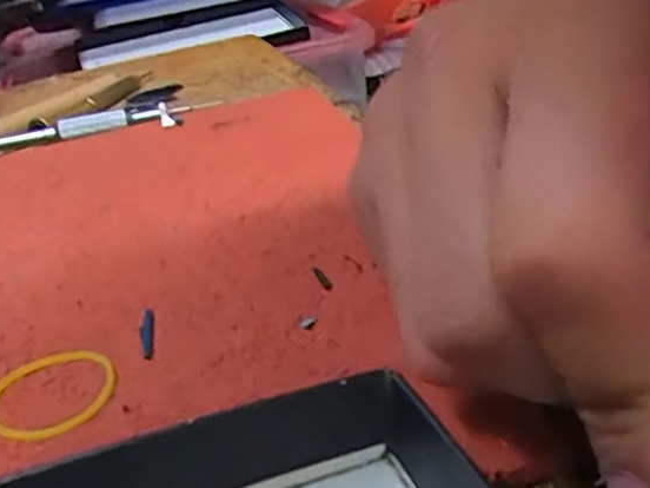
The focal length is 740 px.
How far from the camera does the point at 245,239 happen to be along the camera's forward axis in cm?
22.3

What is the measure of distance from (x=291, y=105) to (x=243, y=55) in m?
0.12

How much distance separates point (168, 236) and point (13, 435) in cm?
9.0

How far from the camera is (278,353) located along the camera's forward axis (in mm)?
170

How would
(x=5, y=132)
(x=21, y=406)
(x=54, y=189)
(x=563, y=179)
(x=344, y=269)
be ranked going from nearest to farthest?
(x=563, y=179) < (x=21, y=406) < (x=344, y=269) < (x=54, y=189) < (x=5, y=132)

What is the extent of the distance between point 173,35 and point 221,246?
0.42 metres

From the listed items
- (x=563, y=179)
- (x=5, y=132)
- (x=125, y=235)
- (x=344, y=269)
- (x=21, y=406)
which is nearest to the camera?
(x=563, y=179)

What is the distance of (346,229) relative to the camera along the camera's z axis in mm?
221

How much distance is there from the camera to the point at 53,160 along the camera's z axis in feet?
1.02

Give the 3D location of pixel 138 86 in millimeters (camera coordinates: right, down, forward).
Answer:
(-104, -88, 410)

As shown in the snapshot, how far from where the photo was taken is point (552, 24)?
117mm

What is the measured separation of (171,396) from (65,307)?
0.189 ft

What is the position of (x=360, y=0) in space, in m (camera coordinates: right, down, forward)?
(0.033, -0.223, 0.683)

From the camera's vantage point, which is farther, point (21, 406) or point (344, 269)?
point (344, 269)

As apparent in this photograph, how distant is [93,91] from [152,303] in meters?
0.23

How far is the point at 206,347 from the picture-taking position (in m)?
0.18

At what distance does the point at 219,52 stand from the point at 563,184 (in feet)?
1.29

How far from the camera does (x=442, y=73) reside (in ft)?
0.43

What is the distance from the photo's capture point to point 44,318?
0.650 ft

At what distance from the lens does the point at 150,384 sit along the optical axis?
0.545 ft

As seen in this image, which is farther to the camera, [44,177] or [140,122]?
[140,122]

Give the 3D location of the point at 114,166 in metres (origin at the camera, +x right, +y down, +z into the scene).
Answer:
(-0.085, -0.031, 0.295)

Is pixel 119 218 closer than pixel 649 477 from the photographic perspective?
No
